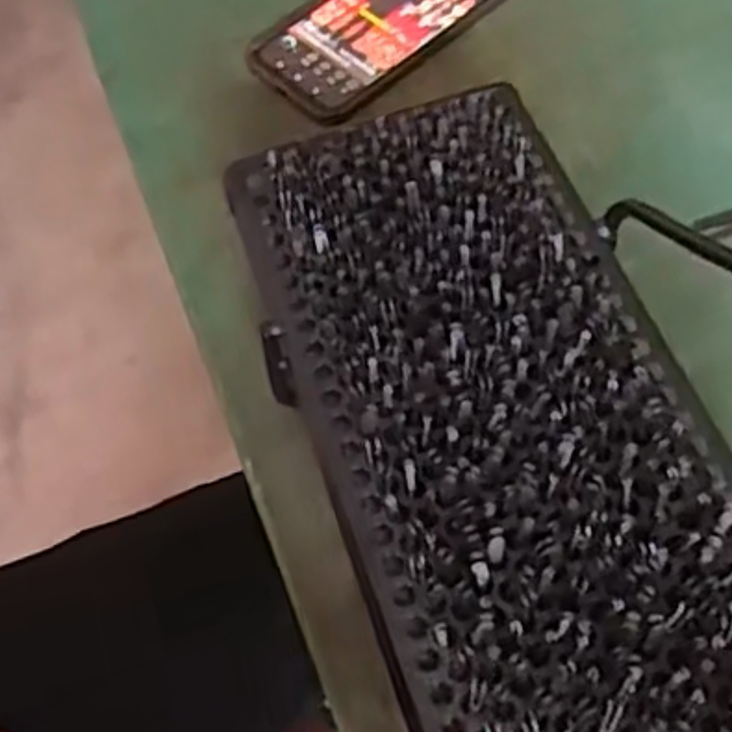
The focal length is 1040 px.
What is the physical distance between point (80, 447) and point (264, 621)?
2.395 feet

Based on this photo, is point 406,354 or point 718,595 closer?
point 718,595

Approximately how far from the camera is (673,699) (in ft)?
1.117

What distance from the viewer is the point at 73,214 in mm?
1372

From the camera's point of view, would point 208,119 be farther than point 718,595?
Yes

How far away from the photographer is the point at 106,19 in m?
0.654

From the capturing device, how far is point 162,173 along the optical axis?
569 mm

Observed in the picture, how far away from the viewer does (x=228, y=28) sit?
0.629m

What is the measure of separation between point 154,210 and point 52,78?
974mm

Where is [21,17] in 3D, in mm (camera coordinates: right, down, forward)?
(-506, -514, 1509)

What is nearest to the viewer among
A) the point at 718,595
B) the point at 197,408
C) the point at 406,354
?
the point at 718,595

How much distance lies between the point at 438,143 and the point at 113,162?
100.6cm

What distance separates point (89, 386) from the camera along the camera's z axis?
3.991 ft

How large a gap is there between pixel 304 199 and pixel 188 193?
126mm

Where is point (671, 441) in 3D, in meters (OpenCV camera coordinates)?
(0.113, 0.027, 0.382)

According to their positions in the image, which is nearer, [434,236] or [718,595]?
[718,595]

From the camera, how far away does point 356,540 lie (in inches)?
15.19

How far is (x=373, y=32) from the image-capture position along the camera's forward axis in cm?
59.8

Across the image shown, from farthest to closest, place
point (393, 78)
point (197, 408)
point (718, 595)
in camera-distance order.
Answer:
1. point (197, 408)
2. point (393, 78)
3. point (718, 595)

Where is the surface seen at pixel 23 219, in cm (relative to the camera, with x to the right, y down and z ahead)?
(-44.9, -19.5, 136.8)

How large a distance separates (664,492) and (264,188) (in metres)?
0.219

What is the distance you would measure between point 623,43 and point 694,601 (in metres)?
0.345

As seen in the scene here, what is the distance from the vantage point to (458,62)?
58.3 centimetres
